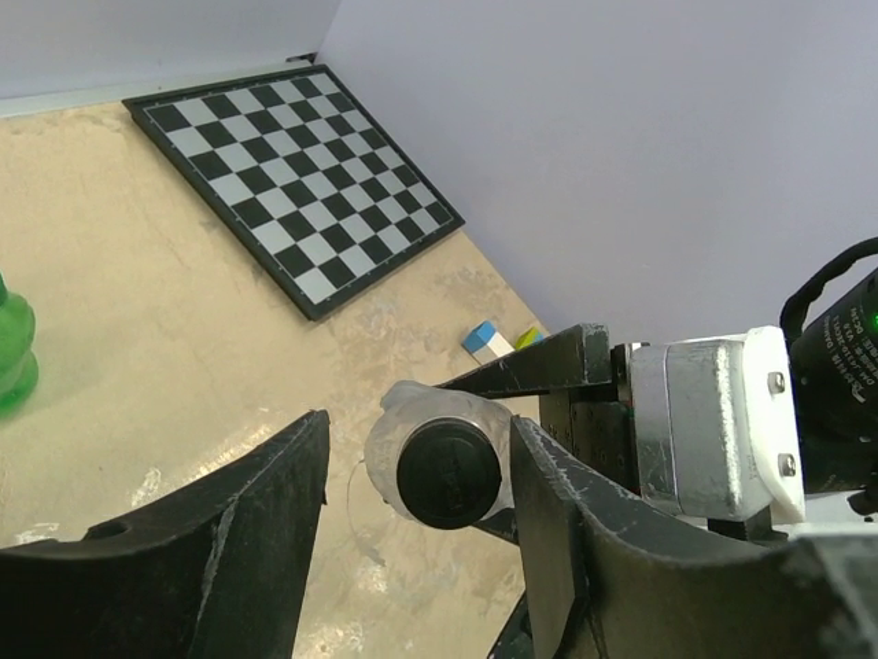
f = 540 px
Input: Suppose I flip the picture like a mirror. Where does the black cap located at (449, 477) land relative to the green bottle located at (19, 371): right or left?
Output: left
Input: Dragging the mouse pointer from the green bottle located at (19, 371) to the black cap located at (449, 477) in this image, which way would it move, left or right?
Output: right
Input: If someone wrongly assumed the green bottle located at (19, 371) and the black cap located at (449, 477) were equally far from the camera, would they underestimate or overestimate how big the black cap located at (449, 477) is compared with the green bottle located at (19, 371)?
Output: overestimate
